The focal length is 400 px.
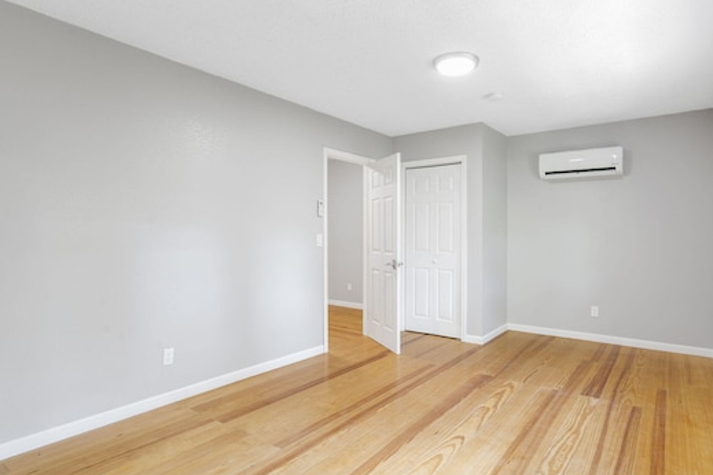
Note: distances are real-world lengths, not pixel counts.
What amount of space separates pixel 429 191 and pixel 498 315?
171cm

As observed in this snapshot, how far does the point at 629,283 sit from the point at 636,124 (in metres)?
1.71

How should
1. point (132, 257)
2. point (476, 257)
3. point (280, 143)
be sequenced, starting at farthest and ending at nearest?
point (476, 257) > point (280, 143) > point (132, 257)

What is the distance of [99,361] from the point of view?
264 centimetres

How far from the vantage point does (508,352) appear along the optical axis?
13.3 feet

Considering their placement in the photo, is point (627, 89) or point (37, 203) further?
point (627, 89)

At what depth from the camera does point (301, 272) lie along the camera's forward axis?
3.91 metres

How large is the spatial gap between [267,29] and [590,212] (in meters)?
3.84

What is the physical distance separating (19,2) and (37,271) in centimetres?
147

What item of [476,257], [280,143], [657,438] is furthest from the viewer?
[476,257]

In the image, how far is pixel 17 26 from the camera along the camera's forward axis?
92.1 inches

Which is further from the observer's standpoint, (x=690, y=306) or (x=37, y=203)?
(x=690, y=306)

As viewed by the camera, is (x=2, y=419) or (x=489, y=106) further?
(x=489, y=106)

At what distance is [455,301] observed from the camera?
462 cm

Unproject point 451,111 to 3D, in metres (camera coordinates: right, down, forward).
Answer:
(0.97, -1.28, 3.99)

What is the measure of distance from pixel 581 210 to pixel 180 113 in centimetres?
415

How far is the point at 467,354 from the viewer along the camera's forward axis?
3.99 metres

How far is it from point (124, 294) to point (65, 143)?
38.5 inches

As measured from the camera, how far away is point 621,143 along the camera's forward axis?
13.6ft

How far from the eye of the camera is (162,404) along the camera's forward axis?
2935 millimetres

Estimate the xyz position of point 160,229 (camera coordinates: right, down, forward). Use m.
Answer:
(-1.35, -0.05, 2.91)

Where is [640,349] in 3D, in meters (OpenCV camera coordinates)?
(3.01, 1.18, 4.02)

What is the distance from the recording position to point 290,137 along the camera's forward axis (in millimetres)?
3791
